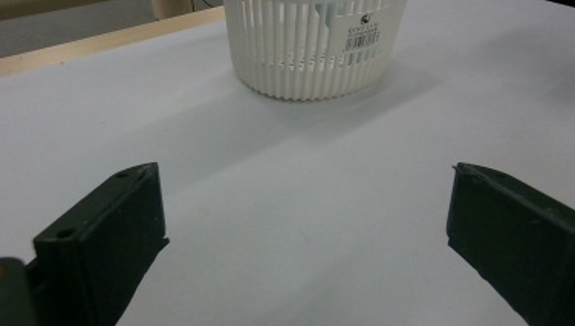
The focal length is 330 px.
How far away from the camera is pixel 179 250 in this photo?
180 mm

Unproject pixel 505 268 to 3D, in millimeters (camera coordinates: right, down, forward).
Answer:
(47, 23, 74)

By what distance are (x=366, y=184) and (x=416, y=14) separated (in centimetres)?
34.7

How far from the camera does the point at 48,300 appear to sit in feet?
0.204

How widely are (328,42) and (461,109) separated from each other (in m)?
0.139

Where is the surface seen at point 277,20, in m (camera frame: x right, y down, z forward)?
(-0.007, -0.103, 0.237)

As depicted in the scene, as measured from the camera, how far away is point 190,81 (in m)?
0.303

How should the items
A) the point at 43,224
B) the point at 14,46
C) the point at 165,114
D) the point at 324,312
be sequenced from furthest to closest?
the point at 14,46
the point at 165,114
the point at 43,224
the point at 324,312

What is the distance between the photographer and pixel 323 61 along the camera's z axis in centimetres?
25.5

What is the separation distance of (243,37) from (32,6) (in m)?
1.494

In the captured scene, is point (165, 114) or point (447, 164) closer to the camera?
point (447, 164)

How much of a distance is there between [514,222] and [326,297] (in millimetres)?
113

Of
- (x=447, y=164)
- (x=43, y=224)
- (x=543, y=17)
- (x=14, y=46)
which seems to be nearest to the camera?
(x=43, y=224)

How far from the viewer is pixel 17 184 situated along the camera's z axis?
0.678 feet

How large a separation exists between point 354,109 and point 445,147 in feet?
0.257

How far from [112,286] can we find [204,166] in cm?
15.8

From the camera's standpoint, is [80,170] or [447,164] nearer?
[80,170]

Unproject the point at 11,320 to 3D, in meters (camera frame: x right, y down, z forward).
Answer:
(-0.042, 0.024, 0.049)

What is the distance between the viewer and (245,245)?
0.184m

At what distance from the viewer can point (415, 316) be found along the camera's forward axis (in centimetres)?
16.1

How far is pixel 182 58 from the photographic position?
335mm

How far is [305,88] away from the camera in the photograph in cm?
27.1

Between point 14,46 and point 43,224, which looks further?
point 14,46
